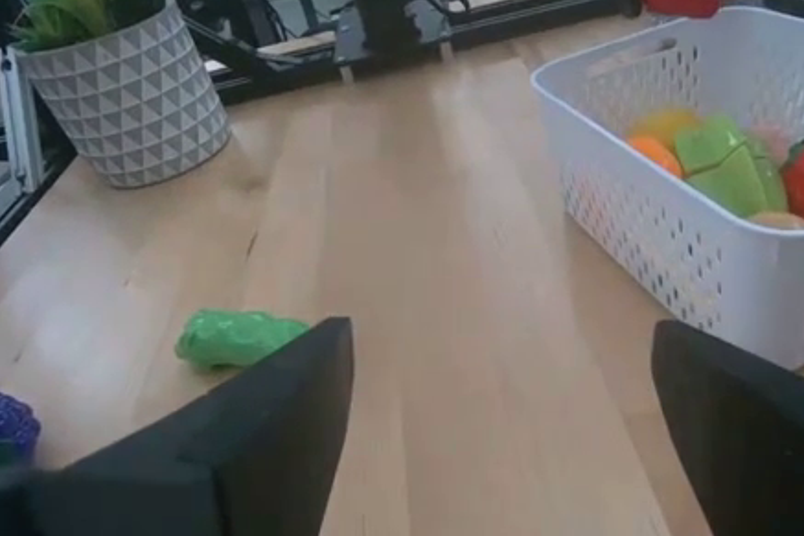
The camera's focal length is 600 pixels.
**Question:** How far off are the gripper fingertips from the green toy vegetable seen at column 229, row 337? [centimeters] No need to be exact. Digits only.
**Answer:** 23

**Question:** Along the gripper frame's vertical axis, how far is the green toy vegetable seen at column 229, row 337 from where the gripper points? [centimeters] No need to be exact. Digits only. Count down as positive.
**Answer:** 9

